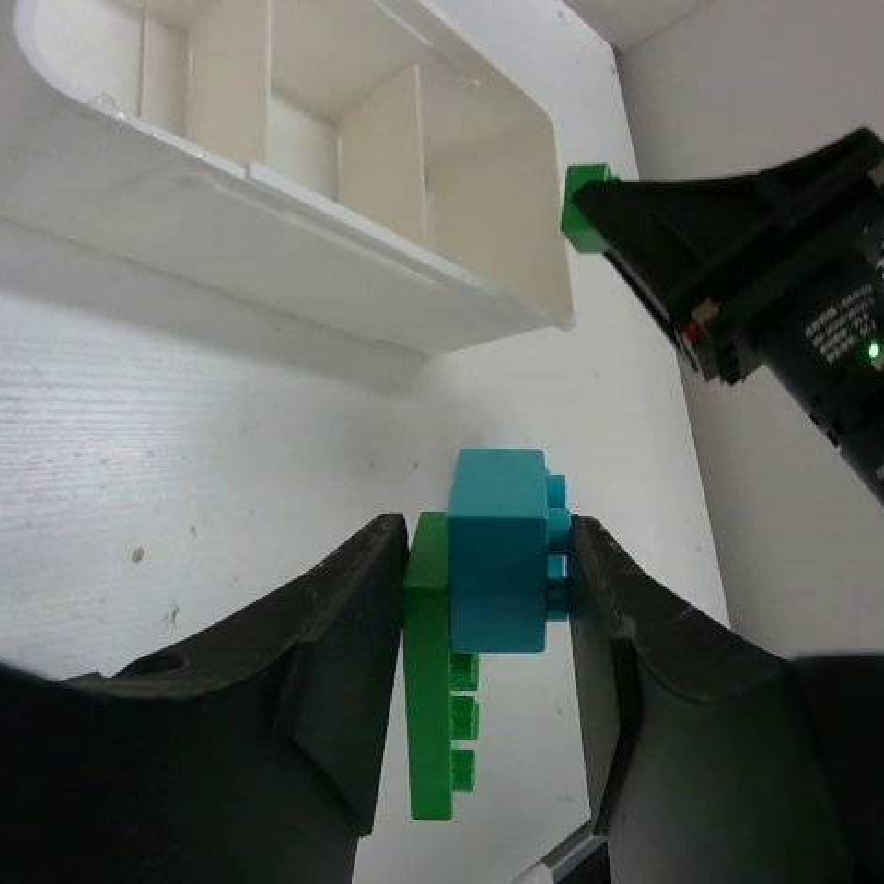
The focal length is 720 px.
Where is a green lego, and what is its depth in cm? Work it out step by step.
Pixel: (441, 717)
Opposite edges: (441, 512), (441, 818)
Apparent size = 818 − 512 = 306 px
Physical size ≈ 7.0 cm
Depth = focal length × physical size ÷ apparent size = 720 × 7.0 ÷ 306 = 16.5 cm
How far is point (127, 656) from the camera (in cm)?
26.3
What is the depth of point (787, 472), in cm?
72.6
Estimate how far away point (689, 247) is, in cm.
29.0
